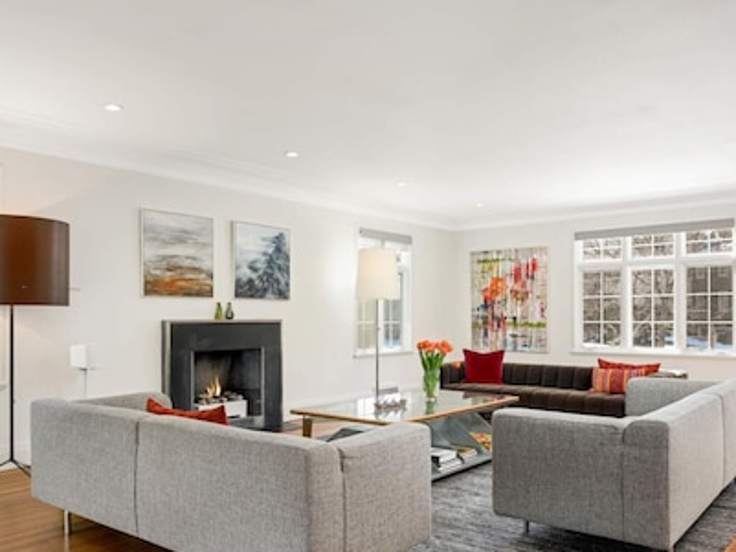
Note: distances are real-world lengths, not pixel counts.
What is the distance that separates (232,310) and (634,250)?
5053 millimetres

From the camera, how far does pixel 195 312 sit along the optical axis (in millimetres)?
6028

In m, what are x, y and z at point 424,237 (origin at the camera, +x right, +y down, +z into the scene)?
(0.77, -0.52, 9.16)

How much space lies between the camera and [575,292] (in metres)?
8.66

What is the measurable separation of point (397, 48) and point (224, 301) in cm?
343

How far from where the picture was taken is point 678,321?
7.94 meters

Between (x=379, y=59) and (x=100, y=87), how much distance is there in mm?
1736

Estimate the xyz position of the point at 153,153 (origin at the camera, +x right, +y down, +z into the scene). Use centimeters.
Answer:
(-181, -103, 559)

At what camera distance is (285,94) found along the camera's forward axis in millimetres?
4268

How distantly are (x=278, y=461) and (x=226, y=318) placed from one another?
4027 millimetres

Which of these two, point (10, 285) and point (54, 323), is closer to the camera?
point (10, 285)

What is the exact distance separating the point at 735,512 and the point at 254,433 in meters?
2.93

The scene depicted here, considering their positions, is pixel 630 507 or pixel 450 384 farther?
pixel 450 384

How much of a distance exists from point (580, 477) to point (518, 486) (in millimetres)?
330

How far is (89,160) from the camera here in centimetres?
528

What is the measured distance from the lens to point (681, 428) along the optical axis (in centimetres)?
304

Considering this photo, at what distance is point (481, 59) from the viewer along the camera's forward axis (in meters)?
3.70

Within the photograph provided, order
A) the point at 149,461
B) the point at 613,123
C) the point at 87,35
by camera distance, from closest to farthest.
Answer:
the point at 149,461 < the point at 87,35 < the point at 613,123

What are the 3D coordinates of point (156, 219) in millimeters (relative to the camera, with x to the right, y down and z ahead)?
(-1837, -490, 5746)

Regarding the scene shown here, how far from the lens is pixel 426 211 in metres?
8.78

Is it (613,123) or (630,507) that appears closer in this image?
(630,507)

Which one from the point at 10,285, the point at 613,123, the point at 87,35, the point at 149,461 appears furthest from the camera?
the point at 613,123

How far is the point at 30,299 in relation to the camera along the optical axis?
4.20 meters
